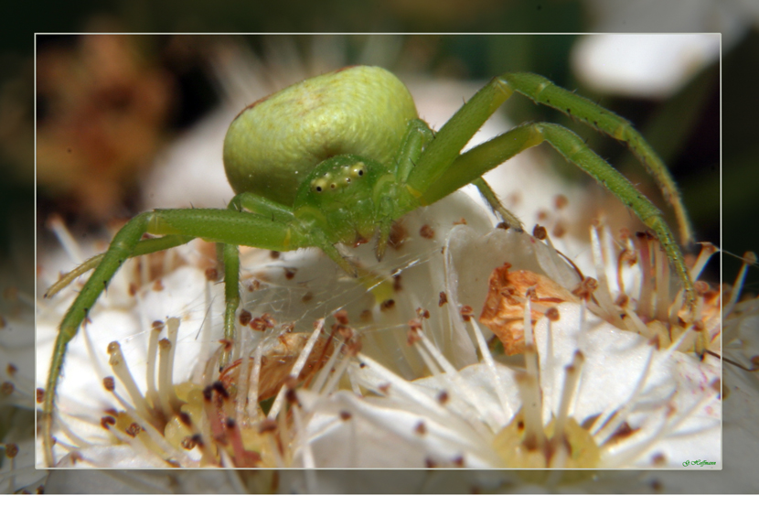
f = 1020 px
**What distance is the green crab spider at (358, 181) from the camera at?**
26 millimeters.

